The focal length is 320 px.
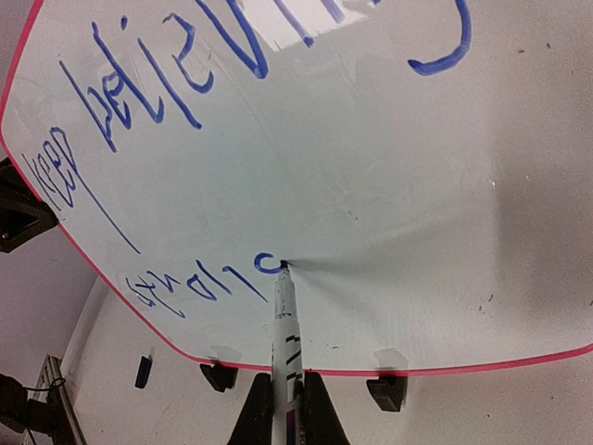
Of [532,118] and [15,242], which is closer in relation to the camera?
[532,118]

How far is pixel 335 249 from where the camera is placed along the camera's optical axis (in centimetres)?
13.3

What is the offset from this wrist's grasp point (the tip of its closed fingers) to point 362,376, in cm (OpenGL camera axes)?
(4.9, -5.7, -11.0)

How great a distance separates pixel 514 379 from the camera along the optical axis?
14.2 centimetres

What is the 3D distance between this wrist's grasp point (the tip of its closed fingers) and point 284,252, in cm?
6.4

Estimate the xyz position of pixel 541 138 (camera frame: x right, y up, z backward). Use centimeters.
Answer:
(7.7, 2.6, -7.4)

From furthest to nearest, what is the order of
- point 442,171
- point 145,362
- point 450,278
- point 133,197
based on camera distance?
point 145,362
point 133,197
point 450,278
point 442,171

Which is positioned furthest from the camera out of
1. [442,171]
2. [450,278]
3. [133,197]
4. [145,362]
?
[145,362]

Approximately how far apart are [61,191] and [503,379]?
0.316 metres

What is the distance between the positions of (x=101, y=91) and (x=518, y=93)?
162 mm

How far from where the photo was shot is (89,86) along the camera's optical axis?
122mm

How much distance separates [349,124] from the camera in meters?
0.097

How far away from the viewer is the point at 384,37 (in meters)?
0.076

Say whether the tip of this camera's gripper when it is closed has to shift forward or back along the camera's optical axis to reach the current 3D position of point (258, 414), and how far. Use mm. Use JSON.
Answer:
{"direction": "back", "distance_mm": 25}

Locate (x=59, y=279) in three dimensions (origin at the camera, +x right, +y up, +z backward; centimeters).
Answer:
(-51.8, -12.6, -58.6)

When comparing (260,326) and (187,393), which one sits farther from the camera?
(187,393)

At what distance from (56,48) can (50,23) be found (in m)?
0.014

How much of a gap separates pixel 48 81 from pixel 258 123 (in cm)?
12.9

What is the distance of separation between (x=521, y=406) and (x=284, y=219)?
6.84 inches

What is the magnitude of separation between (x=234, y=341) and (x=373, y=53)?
0.210 meters

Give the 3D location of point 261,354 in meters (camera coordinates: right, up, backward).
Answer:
(-0.021, -0.097, -0.224)

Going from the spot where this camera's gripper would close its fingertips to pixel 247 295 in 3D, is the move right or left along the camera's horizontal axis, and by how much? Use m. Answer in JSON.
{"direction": "left", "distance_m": 0.026}

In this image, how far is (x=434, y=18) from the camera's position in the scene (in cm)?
6.7

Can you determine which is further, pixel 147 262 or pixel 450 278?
pixel 147 262

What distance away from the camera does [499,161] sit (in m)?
0.084

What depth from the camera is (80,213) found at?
0.644 ft

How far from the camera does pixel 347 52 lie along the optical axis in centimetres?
8.2
